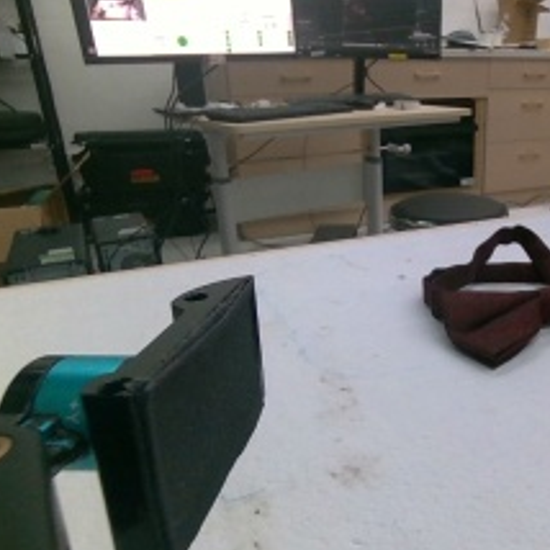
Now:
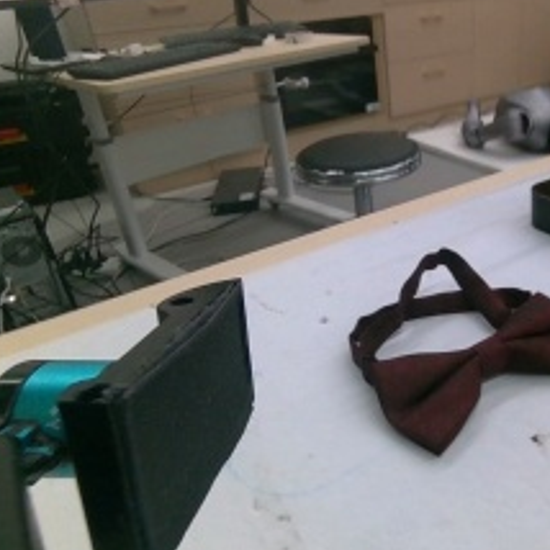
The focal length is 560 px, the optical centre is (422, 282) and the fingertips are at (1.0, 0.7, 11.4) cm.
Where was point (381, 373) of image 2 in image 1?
[448, 301]
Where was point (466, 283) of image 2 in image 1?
[536, 256]
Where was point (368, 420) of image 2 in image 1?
[433, 340]
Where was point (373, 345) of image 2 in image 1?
[444, 288]
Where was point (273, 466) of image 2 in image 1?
[341, 358]
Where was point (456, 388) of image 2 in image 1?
[517, 317]
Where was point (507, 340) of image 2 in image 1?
out of view
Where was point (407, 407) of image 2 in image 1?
[469, 329]
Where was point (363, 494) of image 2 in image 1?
[420, 384]
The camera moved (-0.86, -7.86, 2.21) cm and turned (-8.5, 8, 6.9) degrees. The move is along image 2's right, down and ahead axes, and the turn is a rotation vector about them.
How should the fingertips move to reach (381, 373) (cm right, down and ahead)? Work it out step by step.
Match in image 1: (448, 301)
Lens distortion: small
Without the rotation = (448, 301) rotated by (8.5, -8, -6.9) degrees = (367, 219)
Shift in y = 219 − 373 = -154 px
Pixels from centre = 219 − 282 = -63 px
Depth = (focal length × move down − pixels from centre × move ahead) / shift = (560 × (-7.86) − (-63) × 2.21) / (-154) = (-4401.6 − (-139.23)) / (-154) = -4262.37 / (-154) = 27.7 cm
Right of the camera = (x − centre x) × depth / focal length = (381 − 422) × 27.7 / 560 = -2.0 cm
Down from the camera = (y − centre y) × depth / focal length = (373 − 282) × 27.7 / 560 = 4.5 cm
Offset = (right, down, depth) − fingertips = (-2.0, 4.5, 27.7) − (1.0, 0.7, 11.4) = (-3.0, 3.8, 16.3) cm
If I closed now, would that point be between the fingertips? no
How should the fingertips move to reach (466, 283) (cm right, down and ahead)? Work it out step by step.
Match in image 1: (536, 256)
Lens distortion: small
Without the rotation = (536, 256) rotated by (8.5, -8, -6.9) degrees = (449, 164)
Shift in y = 164 − 283 = -119 px
Pixels from centre = 164 − 282 = -118 px
Depth = (focal length × move down − pixels from centre × move ahead) / shift = (560 × (-7.86) − (-118) × 2.21) / (-119) = (-4401.6 − (-260.78)) / (-119) = -4140.82 / (-119) = 34.8 cm
Right of the camera = (x − centre x) × depth / focal length = (466 − 422) × 34.8 / 560 = 2.7 cm
Down from the camera = (y − centre y) × depth / focal length = (283 − 282) × 34.8 / 560 = 0.1 cm
Offset = (right, down, depth) − fingertips = (2.7, 0.1, 34.8) − (1.0, 0.7, 11.4) = (1.7, -0.6, 23.4) cm
If I closed now, would that point be between the fingertips? no
